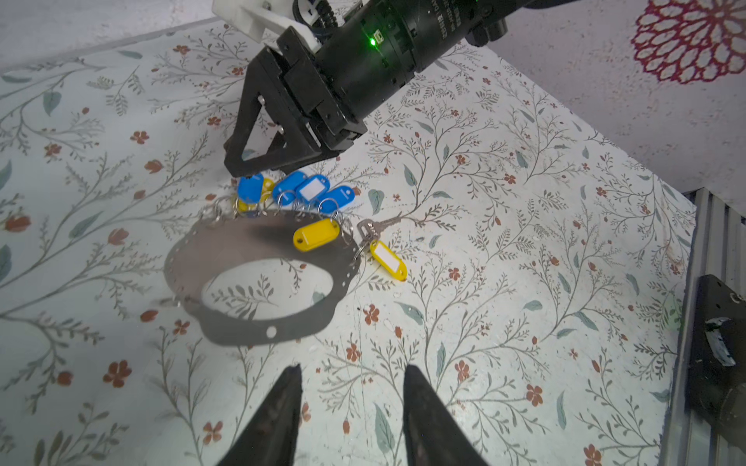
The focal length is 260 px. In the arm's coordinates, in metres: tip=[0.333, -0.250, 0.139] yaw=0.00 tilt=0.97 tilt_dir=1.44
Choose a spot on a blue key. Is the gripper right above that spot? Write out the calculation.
Blue key: pixel (314, 186)
Spot straight below the gripper: (316, 380)
Gap right in the picture ≈ -0.012 m
Gap up in the picture ≈ 0.173 m
Picture right, in the arm's axes = (cos(yaw), sin(yaw)) = (cos(0.00), sin(0.00)) = (1.000, 0.000)
Picture up, in the arm's axes = (-sin(yaw), cos(yaw)) = (0.000, 1.000)
Move = gap right × picture right + gap up × picture up = -0.012 × (1.000, 0.000) + 0.173 × (0.000, 1.000) = (-0.012, 0.173) m
Target = tip + move = (0.333, -0.250) + (-0.012, 0.173) = (0.321, -0.077) m
Distance to move = √((-0.012)² + 0.173²) = 0.173 m
Lined up (within 0.02 m)? 0.173 ≥ 0.02, so no
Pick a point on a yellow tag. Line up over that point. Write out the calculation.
Yellow tag: pixel (382, 253)
Spot straight below the gripper: (316, 380)
Gap right in the picture ≈ 0.059 m
Gap up in the picture ≈ 0.106 m
Picture right, in the arm's axes = (cos(yaw), sin(yaw)) = (cos(0.00), sin(0.00)) = (1.000, 0.000)
Picture up, in the arm's axes = (-sin(yaw), cos(yaw)) = (0.000, 1.000)
Move = gap right × picture right + gap up × picture up = 0.059 × (1.000, 0.000) + 0.106 × (0.000, 1.000) = (0.059, 0.106) m
Target = tip + move = (0.333, -0.250) + (0.059, 0.106) = (0.392, -0.144) m
Distance to move = √(0.059² + 0.106²) = 0.121 m
Lined up before the move (within 0.02 m)? 0.121 ≥ 0.02, so no
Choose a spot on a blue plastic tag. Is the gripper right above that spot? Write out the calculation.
Blue plastic tag: pixel (340, 196)
Spot straight below the gripper: (316, 380)
Gap right in the picture ≈ 0.016 m
Gap up in the picture ≈ 0.167 m
Picture right, in the arm's axes = (cos(yaw), sin(yaw)) = (cos(0.00), sin(0.00)) = (1.000, 0.000)
Picture up, in the arm's axes = (-sin(yaw), cos(yaw)) = (0.000, 1.000)
Move = gap right × picture right + gap up × picture up = 0.016 × (1.000, 0.000) + 0.167 × (0.000, 1.000) = (0.016, 0.167) m
Target = tip + move = (0.333, -0.250) + (0.016, 0.167) = (0.349, -0.083) m
Distance to move = √(0.016² + 0.167²) = 0.168 m
Lined up (within 0.02 m)? 0.168 ≥ 0.02, so no
